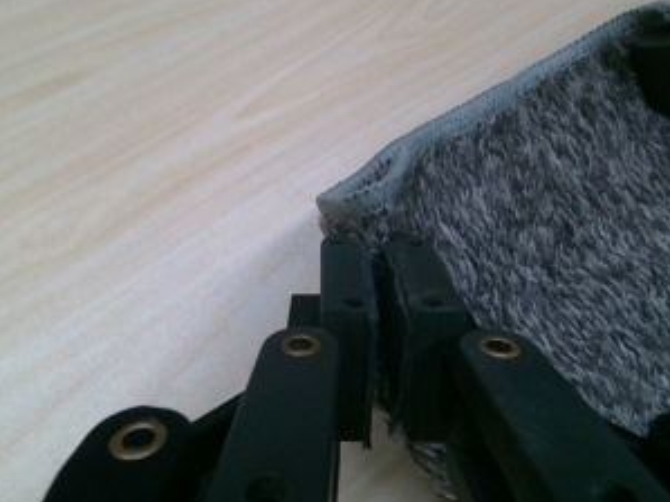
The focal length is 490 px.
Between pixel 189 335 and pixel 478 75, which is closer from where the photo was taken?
pixel 189 335

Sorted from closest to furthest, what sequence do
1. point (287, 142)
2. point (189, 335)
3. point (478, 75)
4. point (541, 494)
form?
point (541, 494)
point (189, 335)
point (287, 142)
point (478, 75)

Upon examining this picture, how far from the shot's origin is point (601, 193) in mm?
127

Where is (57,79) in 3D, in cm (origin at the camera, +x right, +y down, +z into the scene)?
(-10.9, -6.7, 18.8)

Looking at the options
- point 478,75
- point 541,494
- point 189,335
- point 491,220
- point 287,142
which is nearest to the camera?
point 541,494

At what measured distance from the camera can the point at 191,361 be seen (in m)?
0.14

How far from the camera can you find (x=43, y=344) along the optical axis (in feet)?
0.46

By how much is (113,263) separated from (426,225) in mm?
103

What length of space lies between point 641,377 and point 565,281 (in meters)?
0.03

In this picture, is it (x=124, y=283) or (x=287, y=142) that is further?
(x=287, y=142)

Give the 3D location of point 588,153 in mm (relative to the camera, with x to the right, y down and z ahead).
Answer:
(65, -25, 126)

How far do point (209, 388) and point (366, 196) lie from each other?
0.08 m

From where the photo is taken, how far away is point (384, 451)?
0.13 metres

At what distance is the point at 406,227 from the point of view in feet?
0.33

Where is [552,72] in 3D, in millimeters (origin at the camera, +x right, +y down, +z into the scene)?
(54, -45, 121)

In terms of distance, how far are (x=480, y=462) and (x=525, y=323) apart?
5.5 cm

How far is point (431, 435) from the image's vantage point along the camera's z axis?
8.1cm

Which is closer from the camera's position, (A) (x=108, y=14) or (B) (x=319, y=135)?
(B) (x=319, y=135)

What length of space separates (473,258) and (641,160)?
0.198 ft

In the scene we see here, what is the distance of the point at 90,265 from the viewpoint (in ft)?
0.50

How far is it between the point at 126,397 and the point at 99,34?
0.15m

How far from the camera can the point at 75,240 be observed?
0.512 feet

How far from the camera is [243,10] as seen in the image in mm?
213
